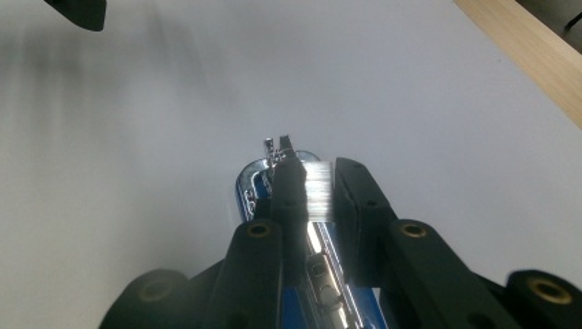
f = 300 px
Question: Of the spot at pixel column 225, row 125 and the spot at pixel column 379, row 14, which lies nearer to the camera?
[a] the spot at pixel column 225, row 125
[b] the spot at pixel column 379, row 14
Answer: a

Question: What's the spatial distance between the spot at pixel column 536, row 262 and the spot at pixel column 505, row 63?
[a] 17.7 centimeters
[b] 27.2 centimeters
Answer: a

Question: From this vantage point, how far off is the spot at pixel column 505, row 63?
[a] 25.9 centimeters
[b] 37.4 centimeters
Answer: a

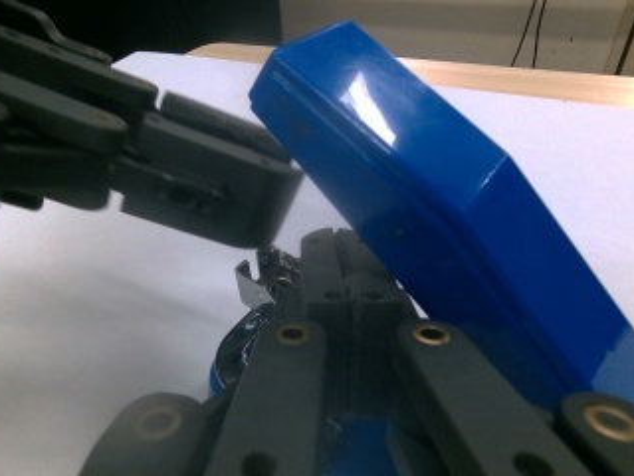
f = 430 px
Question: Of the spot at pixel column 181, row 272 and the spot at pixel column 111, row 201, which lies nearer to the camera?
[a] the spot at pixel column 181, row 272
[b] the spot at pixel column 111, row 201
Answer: a

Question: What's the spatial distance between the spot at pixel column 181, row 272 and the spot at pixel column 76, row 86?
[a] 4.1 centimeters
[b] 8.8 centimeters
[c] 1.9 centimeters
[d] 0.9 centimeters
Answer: b

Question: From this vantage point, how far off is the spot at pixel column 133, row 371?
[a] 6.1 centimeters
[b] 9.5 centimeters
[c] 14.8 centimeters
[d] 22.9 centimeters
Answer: c

